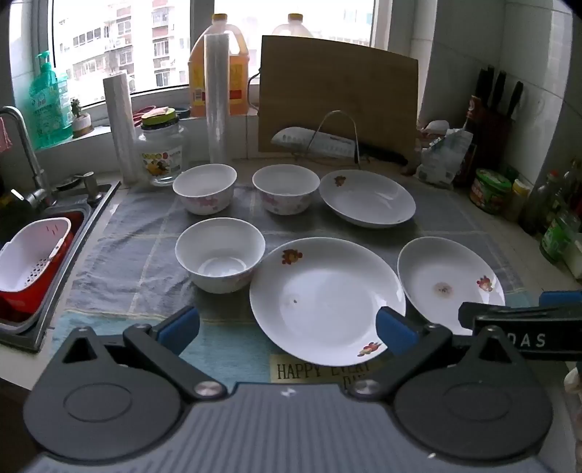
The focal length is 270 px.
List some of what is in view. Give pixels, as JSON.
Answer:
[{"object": "red-and-white sink basket", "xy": [35, 262]}]

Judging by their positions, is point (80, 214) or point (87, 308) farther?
point (80, 214)

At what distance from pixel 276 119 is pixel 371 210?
254 millimetres

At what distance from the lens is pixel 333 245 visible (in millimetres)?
362

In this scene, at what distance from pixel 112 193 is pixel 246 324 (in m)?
0.43

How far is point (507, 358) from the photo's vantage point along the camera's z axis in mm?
60

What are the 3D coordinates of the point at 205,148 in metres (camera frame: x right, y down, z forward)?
(-0.194, -0.218, 0.582)

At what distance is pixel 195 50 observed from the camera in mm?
452

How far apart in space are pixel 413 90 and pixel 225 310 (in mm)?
580

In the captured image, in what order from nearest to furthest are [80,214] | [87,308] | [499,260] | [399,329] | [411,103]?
[399,329], [87,308], [499,260], [80,214], [411,103]

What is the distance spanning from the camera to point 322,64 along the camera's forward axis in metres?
0.46

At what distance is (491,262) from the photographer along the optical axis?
389 mm

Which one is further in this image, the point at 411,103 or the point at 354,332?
the point at 411,103

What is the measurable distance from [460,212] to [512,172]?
226 millimetres

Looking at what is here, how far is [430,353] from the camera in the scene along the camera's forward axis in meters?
0.07

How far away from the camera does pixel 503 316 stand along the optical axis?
3.88 inches

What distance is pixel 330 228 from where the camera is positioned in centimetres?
43.1

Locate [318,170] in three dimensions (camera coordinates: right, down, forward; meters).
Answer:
(0.066, -0.157, 0.579)
